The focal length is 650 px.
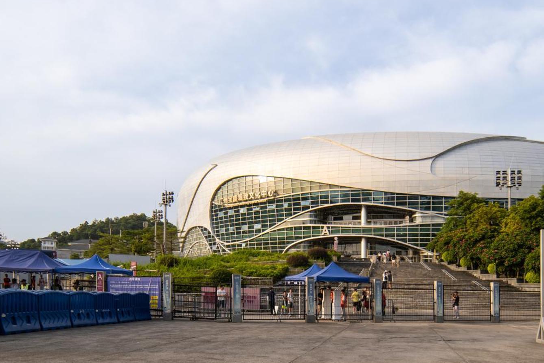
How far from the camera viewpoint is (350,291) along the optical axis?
4575 cm

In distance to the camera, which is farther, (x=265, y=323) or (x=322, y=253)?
(x=322, y=253)

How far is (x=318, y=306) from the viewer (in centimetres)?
3199

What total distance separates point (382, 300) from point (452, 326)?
12.0 ft

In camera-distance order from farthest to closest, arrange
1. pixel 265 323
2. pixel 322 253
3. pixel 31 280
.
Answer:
1. pixel 322 253
2. pixel 31 280
3. pixel 265 323

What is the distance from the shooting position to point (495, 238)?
52109 mm

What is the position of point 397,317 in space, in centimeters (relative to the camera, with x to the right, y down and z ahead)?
(599, 647, 3083)

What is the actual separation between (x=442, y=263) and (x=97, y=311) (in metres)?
58.6

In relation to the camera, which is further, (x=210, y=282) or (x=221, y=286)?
(x=210, y=282)

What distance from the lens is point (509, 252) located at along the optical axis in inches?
1899

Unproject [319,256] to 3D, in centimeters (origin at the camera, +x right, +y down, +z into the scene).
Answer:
(515, 804, 6945)

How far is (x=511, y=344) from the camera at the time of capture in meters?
18.0

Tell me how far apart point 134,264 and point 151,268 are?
57.2 ft

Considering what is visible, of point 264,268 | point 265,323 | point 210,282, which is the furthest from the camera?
point 264,268

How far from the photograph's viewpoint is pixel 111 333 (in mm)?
20626

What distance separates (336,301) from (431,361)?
16737 mm

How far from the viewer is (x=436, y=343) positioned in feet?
59.5

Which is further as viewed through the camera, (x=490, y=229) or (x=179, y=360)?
(x=490, y=229)

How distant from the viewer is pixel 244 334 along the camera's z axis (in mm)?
20901

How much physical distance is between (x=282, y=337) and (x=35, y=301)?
7.84 m

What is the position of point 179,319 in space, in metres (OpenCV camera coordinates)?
(-4.15, 6.19, 29.56)

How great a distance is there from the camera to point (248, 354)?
578 inches

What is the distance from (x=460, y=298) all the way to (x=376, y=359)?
26.0m
